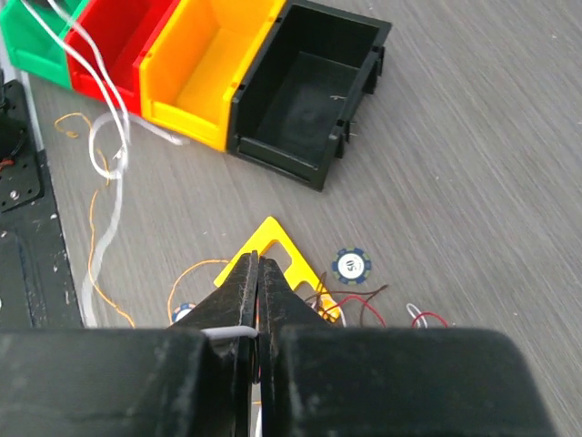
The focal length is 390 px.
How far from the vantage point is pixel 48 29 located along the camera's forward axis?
52.6cm

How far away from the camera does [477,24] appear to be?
483 millimetres

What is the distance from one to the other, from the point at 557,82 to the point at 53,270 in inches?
24.68

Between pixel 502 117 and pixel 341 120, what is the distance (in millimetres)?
194

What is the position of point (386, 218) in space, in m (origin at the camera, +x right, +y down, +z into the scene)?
(0.103, 0.001, 0.433)

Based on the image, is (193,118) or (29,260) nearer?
(193,118)

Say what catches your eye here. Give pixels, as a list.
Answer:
- thin white wire (118, 173)

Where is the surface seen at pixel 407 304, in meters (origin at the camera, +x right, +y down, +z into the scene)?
(0.118, 0.087, 0.407)

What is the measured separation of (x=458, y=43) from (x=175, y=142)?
36.5cm

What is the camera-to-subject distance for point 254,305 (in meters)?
0.10

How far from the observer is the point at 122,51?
54.0 centimetres

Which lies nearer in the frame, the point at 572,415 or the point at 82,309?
the point at 572,415

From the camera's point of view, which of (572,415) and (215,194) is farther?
(215,194)

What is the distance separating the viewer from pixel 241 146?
0.43 meters

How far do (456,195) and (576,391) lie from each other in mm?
207

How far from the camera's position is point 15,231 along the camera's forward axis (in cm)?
48.7

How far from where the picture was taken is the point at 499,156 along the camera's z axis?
436 millimetres

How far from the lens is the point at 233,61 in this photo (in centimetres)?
51.1
